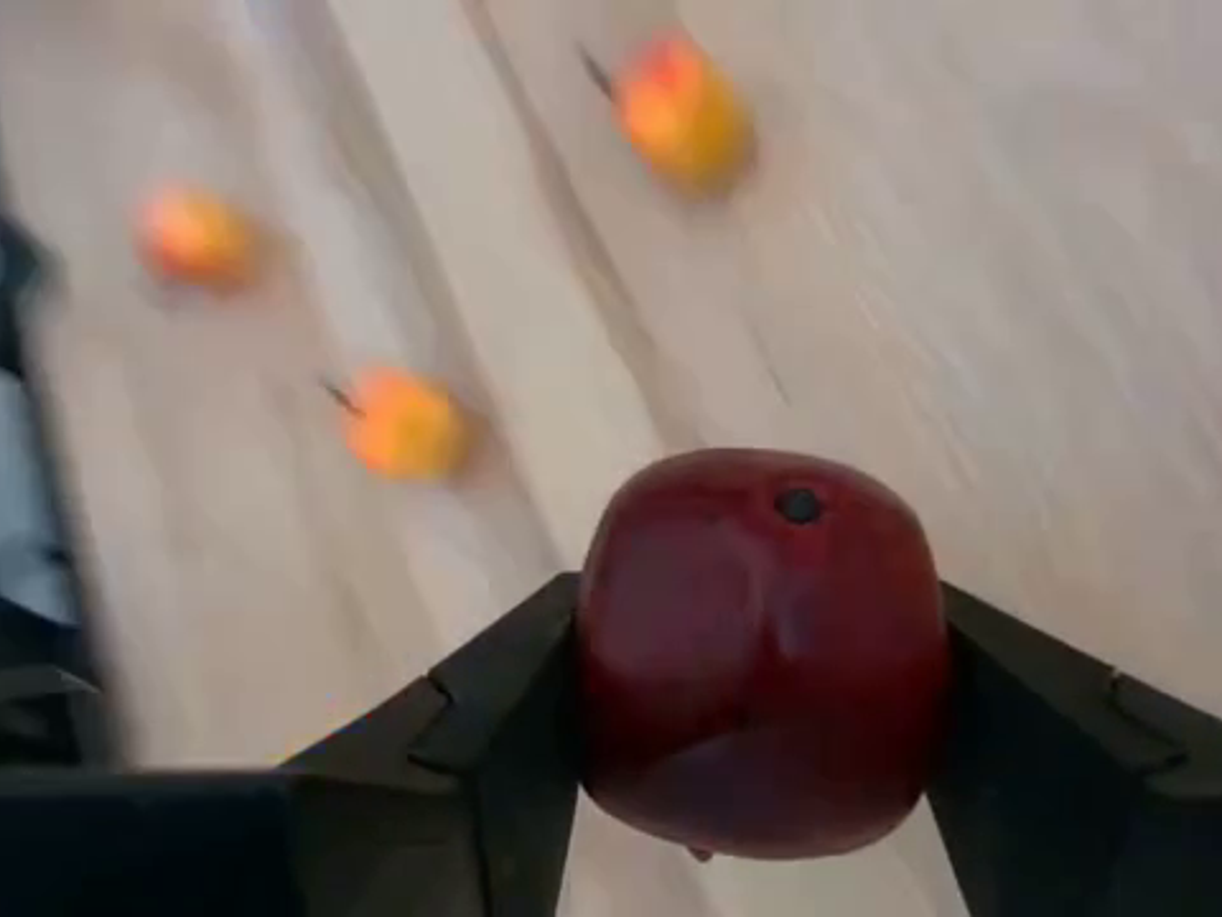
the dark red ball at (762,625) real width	4 centimeters.
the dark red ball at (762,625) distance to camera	8 centimeters.
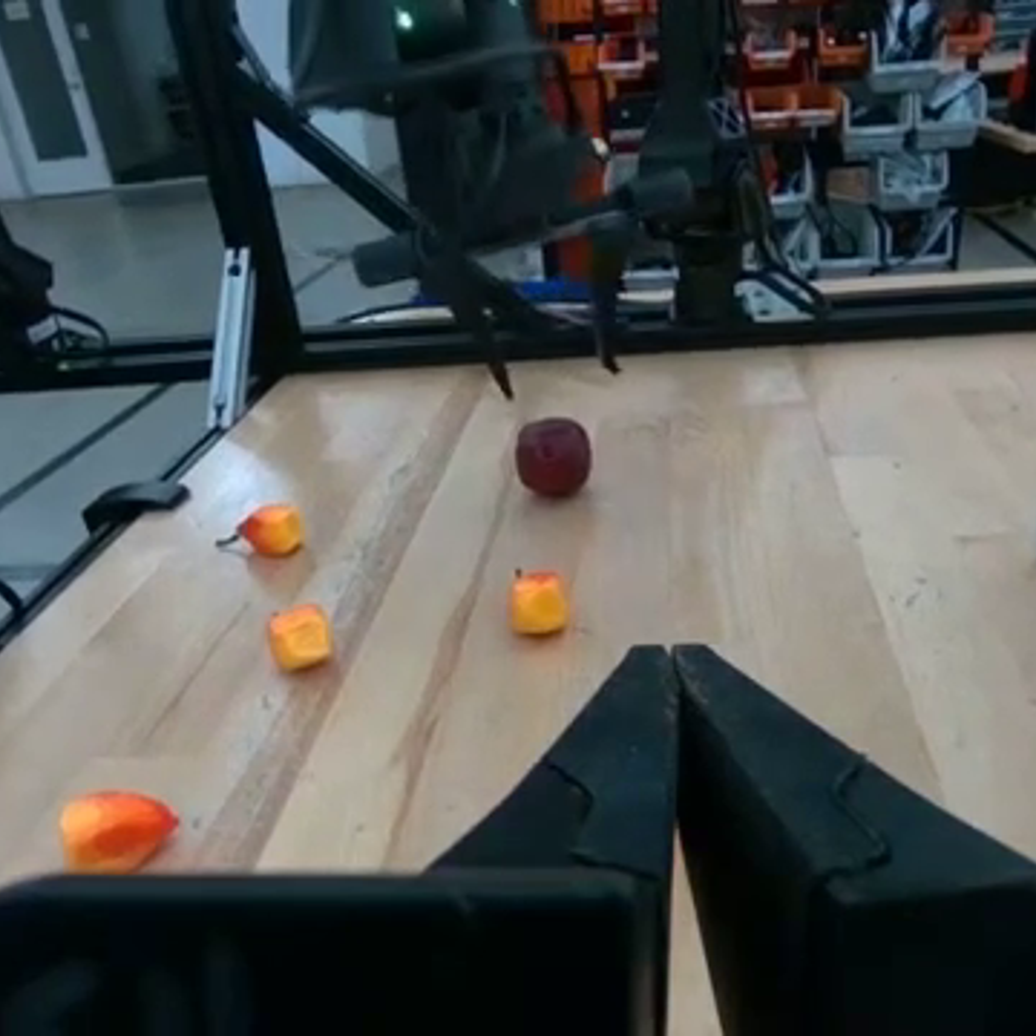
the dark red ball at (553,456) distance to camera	52 centimeters.
